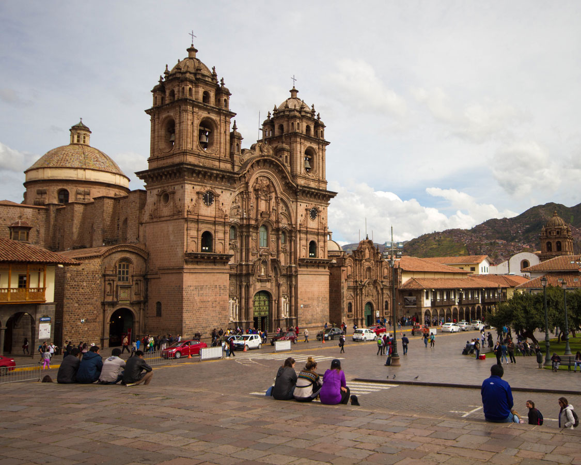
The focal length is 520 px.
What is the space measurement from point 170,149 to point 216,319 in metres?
14.5

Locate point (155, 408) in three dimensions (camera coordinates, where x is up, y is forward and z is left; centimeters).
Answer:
(-443, 1295, 339)

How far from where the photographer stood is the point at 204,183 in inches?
1631

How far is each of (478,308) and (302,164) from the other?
39.6 m

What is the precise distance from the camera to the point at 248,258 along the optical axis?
45.2 m

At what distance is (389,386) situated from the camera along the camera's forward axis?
71.3ft

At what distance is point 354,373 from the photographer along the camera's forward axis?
85.5 feet

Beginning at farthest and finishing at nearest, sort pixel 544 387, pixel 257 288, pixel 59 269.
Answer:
pixel 257 288, pixel 59 269, pixel 544 387

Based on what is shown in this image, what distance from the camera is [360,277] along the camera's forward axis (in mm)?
60938

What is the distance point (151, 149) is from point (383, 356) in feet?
82.8

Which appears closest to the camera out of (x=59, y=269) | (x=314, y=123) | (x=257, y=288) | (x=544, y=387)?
(x=544, y=387)

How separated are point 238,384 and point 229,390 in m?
2.19

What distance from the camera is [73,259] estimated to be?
36938 millimetres

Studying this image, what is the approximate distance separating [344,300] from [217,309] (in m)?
20.5

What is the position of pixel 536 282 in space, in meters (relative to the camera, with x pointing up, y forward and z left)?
(-5.27, 53.88, -25.71)

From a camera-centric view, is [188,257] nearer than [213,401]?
No

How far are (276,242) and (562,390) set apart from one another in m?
31.8

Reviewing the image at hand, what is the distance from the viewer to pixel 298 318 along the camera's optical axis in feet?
162

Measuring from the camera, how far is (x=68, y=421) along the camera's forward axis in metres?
11.5

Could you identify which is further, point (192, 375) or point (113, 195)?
point (113, 195)

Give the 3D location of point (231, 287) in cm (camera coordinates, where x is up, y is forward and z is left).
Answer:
(-468, 4425, 506)

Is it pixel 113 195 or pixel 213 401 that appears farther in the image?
pixel 113 195

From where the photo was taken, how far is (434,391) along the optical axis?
798 inches
